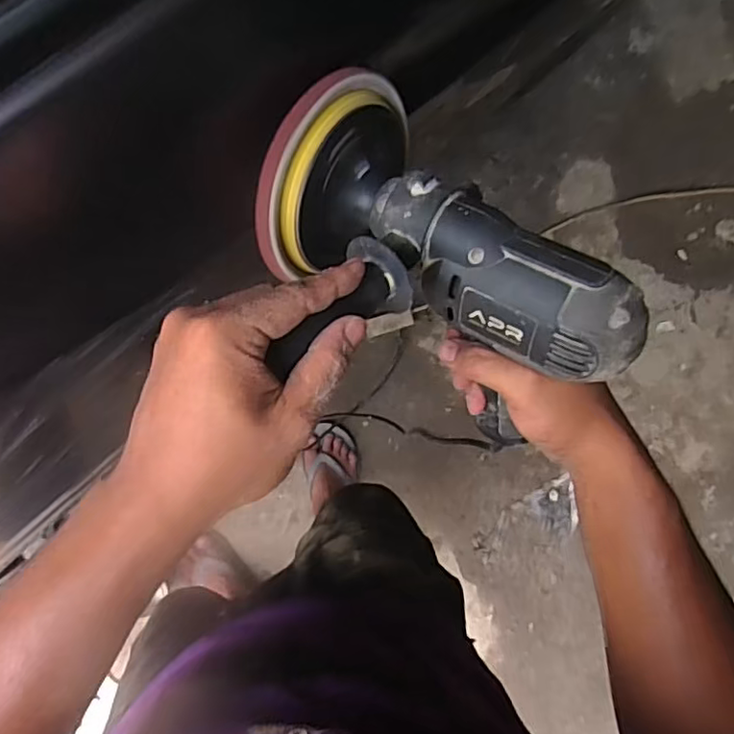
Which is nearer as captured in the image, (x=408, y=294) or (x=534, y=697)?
(x=408, y=294)

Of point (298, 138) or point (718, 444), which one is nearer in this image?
point (298, 138)

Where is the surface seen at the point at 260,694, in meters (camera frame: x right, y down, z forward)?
(-0.064, 0.198, 0.368)

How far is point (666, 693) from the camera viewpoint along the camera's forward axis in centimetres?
35.4

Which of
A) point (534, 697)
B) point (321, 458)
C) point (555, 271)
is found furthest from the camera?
point (534, 697)

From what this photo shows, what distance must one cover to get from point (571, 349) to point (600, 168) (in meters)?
1.35

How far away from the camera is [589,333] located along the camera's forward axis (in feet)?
1.07

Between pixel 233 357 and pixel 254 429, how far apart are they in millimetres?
34

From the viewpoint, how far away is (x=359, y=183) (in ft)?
1.24

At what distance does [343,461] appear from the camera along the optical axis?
135.1 cm

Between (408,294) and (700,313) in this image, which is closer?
(408,294)

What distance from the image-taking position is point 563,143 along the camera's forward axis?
4.839ft

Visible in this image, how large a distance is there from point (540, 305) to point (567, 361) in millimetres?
35

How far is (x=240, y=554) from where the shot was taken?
135.8 centimetres

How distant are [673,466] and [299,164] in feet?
4.77

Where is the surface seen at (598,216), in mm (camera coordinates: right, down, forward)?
(551, -359, 1453)

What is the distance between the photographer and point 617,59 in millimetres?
1483

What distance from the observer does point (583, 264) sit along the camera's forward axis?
32.8 centimetres

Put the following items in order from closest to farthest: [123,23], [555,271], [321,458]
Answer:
1. [123,23]
2. [555,271]
3. [321,458]

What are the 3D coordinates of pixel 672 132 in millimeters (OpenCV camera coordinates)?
(779, -598, 1550)

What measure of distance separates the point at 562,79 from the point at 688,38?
1.219 ft

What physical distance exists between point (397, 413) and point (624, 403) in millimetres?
572

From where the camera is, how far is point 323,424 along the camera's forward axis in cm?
134.1
